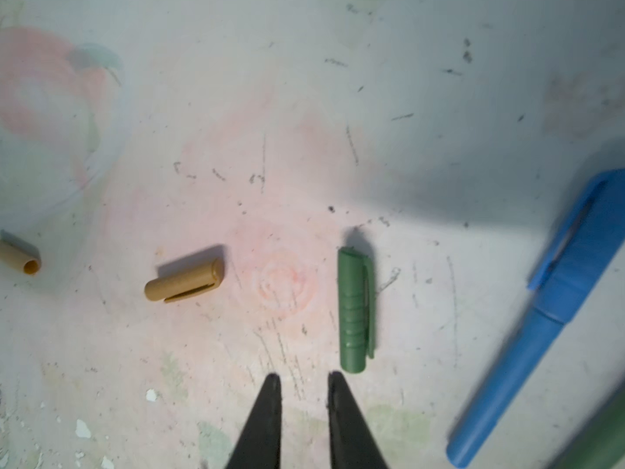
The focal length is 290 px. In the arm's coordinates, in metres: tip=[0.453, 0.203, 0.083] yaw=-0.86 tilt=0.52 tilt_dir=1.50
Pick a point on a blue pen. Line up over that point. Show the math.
Blue pen: pixel (609, 208)
Where the gripper would land: (340, 316)
Gap right in the picture ~ 0.097 m
Gap up in the picture ~ 0.053 m
Picture right, in the arm's axes = (cos(yaw), sin(yaw)) = (cos(-0.86), sin(-0.86)) = (0.652, -0.758)
Picture up, in the arm's axes = (-sin(yaw), cos(yaw)) = (0.758, 0.652)
Move = gap right * picture right + gap up * picture up = 0.097 * (0.652, -0.758) + 0.053 * (0.758, 0.652) = (0.103, -0.039) m
Target = tip + move = (0.453, 0.203) + (0.103, -0.039) = (0.556, 0.164) m
Distance to move = sqrt(0.103**2 + (-0.039)**2) = 0.110 m
Already lined up (within 0.02 m)? 0.110 >= 0.02, so no
